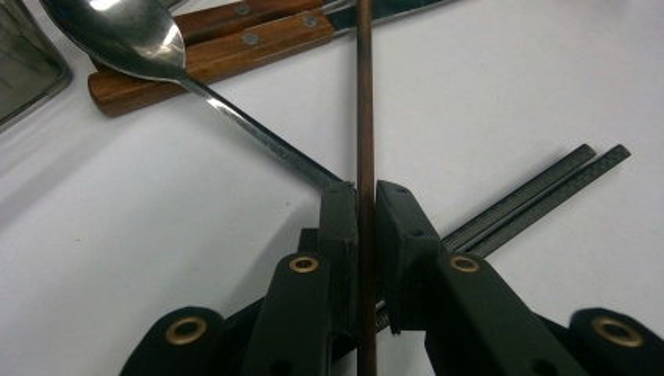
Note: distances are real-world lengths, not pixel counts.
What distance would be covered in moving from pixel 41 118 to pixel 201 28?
0.219ft

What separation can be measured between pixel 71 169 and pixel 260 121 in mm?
66

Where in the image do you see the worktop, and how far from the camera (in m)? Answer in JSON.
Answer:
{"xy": [157, 235], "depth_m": 0.107}

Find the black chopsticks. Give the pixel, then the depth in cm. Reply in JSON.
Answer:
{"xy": [541, 191], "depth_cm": 12.8}

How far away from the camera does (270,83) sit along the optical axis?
0.462 feet

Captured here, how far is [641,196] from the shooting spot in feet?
0.445

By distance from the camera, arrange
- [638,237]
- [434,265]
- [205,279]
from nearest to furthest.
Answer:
[434,265] → [205,279] → [638,237]

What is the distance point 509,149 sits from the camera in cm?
13.9

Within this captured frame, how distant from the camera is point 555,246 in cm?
12.1

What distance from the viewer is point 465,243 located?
11.5 centimetres

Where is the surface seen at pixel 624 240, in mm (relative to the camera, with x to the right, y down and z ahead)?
(108, 20, 125)

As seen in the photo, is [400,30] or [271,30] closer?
[271,30]

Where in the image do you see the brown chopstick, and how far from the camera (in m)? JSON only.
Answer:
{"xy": [364, 94], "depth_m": 0.137}

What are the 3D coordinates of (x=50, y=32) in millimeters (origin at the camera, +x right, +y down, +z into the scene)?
(-113, -63, 136)

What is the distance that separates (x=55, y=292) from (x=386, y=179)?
4.25 inches

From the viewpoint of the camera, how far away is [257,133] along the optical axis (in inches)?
4.79

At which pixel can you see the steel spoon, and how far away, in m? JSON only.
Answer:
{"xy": [133, 39], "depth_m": 0.116}

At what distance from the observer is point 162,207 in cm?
11.1

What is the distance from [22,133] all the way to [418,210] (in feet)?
0.447

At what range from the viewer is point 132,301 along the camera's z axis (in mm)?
97

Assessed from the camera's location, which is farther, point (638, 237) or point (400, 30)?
point (400, 30)
